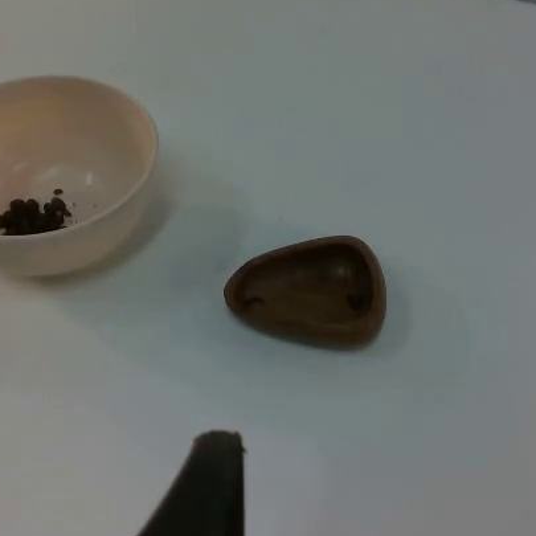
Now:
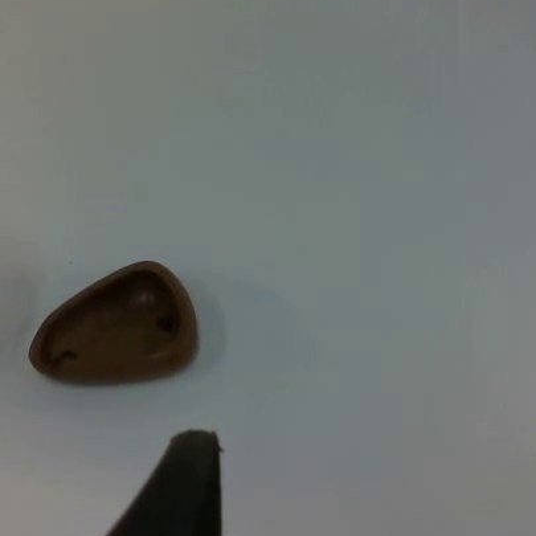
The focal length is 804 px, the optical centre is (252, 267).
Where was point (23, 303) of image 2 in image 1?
[228, 243]
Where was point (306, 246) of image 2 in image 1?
[511, 270]
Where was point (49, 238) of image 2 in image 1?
[266, 192]
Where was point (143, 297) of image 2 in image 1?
[341, 269]
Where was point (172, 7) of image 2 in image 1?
[439, 7]
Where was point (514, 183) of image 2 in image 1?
out of view
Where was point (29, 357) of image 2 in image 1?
[224, 292]
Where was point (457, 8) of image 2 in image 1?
out of view
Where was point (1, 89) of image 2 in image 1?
[259, 45]
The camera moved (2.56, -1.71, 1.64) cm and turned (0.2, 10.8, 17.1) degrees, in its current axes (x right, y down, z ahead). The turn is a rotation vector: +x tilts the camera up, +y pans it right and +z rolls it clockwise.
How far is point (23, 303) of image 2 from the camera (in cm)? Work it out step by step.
Match in image 1: (228, 243)
Lens distortion: small
With the camera's turn undone = (228, 243) rotated by (-0.2, -10.8, -17.1) degrees = (70, 276)
Parallax in x = 70 − 23 = 47 px
Pixels from centre = 70 − 252 = -182 px
Depth = (focal length × move right − pixels from centre × move ahead) ÷ parallax = (804 × 2.56 − (-182) × 1.64) ÷ 47 = (2058.24 − (-298.48)) ÷ 47 = 2356.72 ÷ 47 = 50.1 cm
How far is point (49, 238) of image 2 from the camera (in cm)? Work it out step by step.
Match in image 1: (266, 192)
Lens distortion: small
With the camera's turn undone = (266, 192) rotated by (-0.2, -10.8, -17.1) degrees = (93, 215)
Parallax in x = 93 − 49 = 44 px
Pixels from centre = 93 − 252 = -159 px
Depth = (focal length × move right − pixels from centre × move ahead) ÷ parallax = (804 × 2.56 − (-159) × 1.64) ÷ 44 = (2058.24 − (-260.76)) ÷ 44 = 2319 ÷ 44 = 52.7 cm
